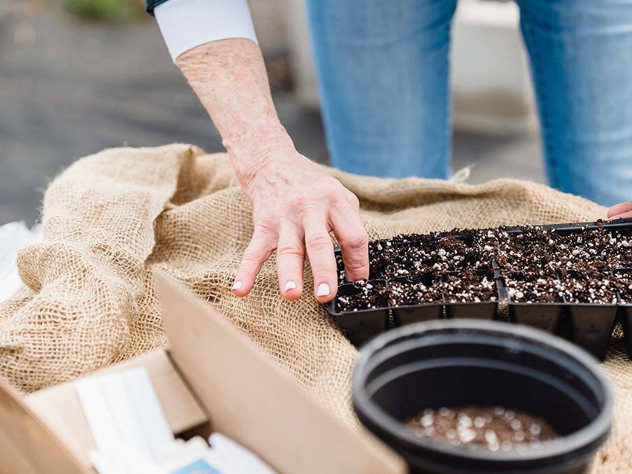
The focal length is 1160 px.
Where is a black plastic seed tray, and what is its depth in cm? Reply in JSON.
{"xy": [539, 314], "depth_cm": 91.6}
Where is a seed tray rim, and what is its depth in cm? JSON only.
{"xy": [555, 227], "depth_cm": 100.7}
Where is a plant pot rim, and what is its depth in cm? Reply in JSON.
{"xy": [494, 330], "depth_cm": 72.9}
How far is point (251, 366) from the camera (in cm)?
74.6
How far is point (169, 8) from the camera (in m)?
1.066
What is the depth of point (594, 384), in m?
0.705
